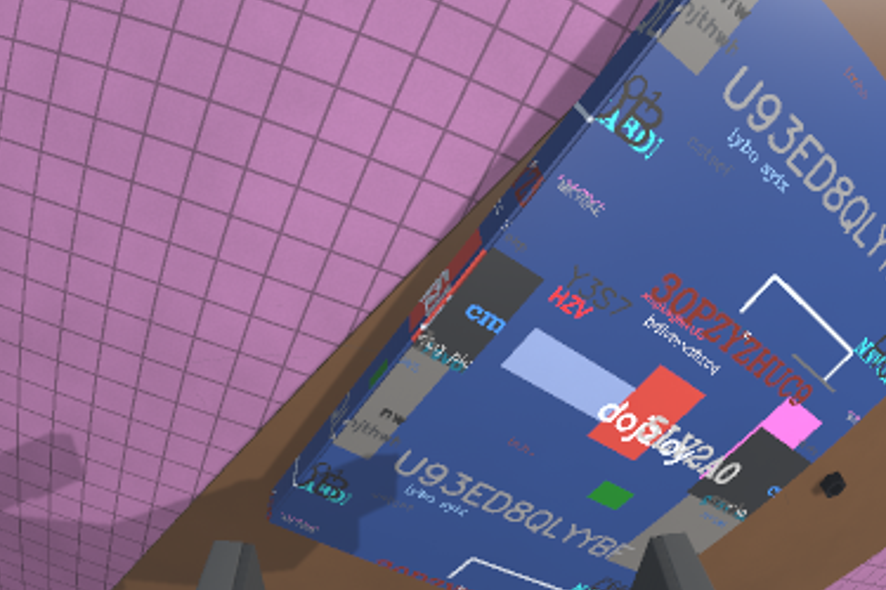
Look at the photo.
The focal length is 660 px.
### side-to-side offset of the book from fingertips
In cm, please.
5.5 cm right

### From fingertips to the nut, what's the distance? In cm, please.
18.7 cm

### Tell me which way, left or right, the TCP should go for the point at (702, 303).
right

